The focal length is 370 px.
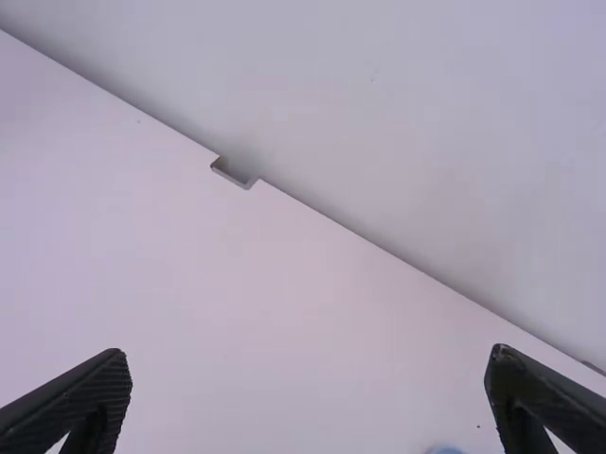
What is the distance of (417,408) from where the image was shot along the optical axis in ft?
1.315

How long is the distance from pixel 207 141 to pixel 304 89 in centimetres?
19.1

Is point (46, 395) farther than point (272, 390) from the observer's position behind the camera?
No

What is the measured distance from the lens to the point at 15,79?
506mm

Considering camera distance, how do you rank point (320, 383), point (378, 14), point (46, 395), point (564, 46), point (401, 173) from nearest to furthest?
point (46, 395) < point (564, 46) < point (378, 14) < point (320, 383) < point (401, 173)

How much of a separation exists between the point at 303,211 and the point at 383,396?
0.255 metres

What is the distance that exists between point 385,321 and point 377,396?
92 millimetres

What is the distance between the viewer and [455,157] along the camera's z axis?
40.8cm

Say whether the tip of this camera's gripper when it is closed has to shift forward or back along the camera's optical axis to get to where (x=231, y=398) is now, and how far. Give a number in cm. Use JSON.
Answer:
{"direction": "forward", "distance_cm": 25.9}

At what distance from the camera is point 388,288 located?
48.5 cm

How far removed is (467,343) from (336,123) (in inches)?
12.64

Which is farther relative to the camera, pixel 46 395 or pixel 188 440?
pixel 188 440

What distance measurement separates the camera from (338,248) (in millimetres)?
500

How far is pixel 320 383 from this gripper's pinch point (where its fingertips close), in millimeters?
317

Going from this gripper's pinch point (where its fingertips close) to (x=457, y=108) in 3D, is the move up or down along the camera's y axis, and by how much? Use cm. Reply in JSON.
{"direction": "up", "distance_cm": 16.0}

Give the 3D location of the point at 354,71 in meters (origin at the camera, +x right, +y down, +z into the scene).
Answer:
(0.054, -0.171, 0.396)

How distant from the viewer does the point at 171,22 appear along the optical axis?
17.82 inches

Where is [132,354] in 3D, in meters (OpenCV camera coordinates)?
(-0.164, 0.117, 0.351)

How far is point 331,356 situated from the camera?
1.339 ft

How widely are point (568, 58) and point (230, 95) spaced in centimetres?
36.6

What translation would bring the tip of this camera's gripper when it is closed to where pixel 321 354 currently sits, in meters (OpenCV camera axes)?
(0.018, 0.099, 0.310)

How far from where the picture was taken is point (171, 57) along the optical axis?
48.6 centimetres

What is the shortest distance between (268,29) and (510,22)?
239mm

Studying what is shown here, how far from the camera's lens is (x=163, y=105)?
549mm

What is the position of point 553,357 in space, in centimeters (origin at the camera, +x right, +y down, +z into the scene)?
(33.6, 17.1, 49.5)

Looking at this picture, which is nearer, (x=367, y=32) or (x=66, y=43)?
(x=367, y=32)

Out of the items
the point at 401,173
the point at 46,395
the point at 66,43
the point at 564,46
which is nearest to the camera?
the point at 46,395
